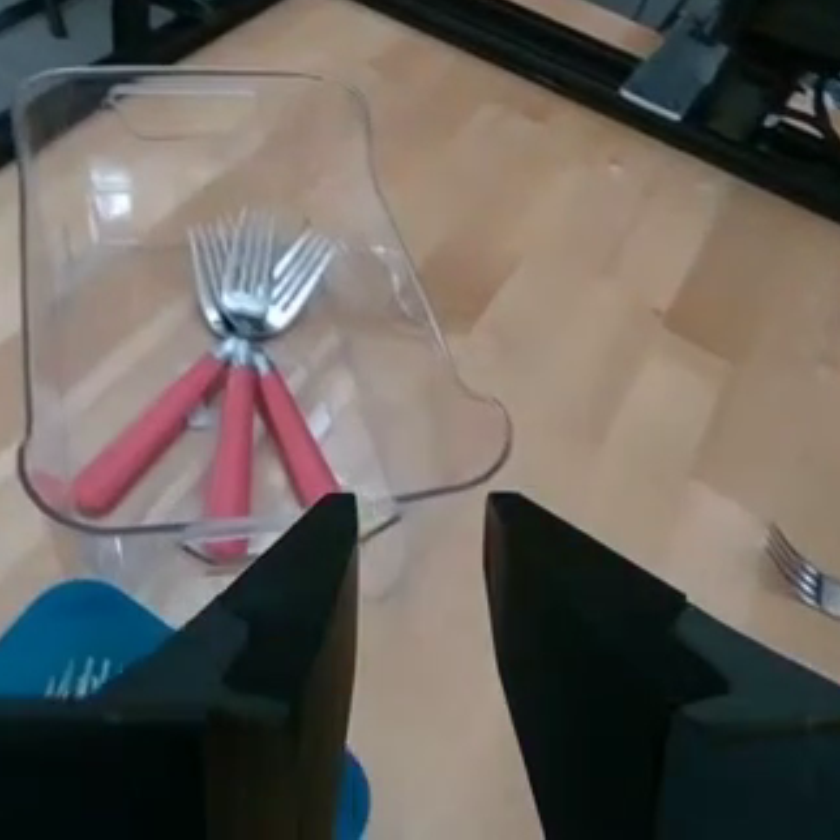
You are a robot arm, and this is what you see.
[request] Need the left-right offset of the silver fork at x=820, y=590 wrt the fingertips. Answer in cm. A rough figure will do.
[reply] right 22
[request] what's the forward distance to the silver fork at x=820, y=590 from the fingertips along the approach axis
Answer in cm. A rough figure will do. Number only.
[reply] 25
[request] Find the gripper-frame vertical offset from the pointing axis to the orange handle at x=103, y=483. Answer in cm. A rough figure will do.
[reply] down 12
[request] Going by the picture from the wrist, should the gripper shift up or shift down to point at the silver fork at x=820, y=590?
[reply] down
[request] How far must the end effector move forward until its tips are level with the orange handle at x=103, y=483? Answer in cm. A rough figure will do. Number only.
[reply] 24
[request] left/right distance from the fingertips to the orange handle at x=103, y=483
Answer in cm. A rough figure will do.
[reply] left 11
